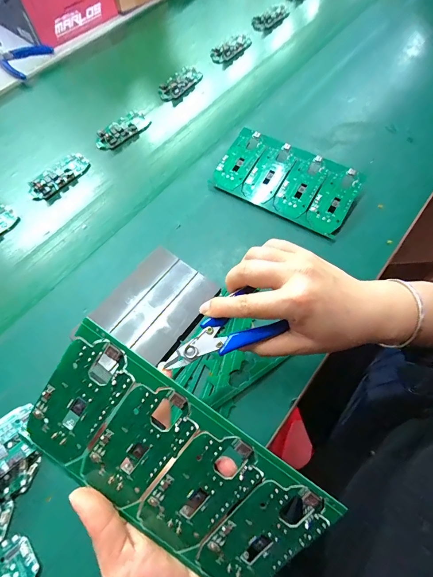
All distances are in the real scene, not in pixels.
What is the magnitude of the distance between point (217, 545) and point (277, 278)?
0.184 m

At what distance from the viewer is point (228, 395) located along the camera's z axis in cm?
32.7

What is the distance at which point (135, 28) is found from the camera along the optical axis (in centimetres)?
69.2

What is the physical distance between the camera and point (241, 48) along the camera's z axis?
59.9 centimetres

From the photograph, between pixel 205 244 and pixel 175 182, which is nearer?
pixel 205 244

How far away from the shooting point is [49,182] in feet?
1.510

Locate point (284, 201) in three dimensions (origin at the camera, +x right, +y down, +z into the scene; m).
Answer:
(0.093, -0.119, 0.429)

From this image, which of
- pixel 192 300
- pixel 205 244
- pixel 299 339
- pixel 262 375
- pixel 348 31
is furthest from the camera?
pixel 348 31

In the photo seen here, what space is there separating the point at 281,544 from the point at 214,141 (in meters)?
0.500

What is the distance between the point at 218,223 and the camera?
0.423 meters

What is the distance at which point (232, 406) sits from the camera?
32.3 centimetres

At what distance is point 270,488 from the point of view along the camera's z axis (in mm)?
190

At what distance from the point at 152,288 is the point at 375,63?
778 millimetres

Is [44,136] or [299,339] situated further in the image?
[44,136]

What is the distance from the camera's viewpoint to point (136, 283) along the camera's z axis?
373mm

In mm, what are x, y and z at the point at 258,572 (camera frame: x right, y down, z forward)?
(27, 183, 203)

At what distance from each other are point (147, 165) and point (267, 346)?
357mm

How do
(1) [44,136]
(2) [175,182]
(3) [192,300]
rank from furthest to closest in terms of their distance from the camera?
(1) [44,136] > (2) [175,182] > (3) [192,300]

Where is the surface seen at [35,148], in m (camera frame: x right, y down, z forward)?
(-0.308, -0.239, 0.538)

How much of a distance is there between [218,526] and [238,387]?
0.138 m

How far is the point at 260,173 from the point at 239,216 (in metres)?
0.073

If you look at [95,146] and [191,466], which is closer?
[191,466]

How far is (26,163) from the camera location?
1.651 feet
